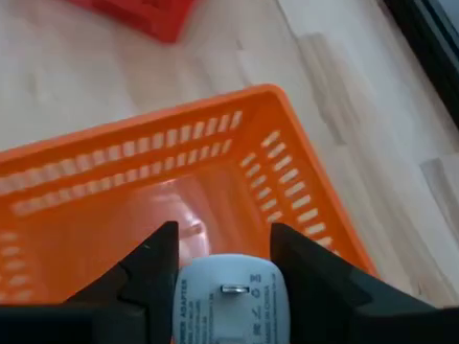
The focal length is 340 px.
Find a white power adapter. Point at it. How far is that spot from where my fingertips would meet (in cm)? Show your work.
Where the fingertips would meet: pixel (225, 236), depth ≈ 10.9 cm
White power adapter: pixel (230, 302), depth ≈ 8.0 cm
Ahead = object depth − fingertip depth = 8.0 − 10.9 = -2.9 cm
Right of the fingertips ≈ -0.2 cm
Down from the fingertips ≈ 1.1 cm
Straight-line distance = √(ahead² + right² + down²) = √((-2.9)² + (-0.2)² + 1.1²) = 3.1 cm
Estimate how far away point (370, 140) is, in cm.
23.2
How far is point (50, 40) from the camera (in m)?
0.22
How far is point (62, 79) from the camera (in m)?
0.21
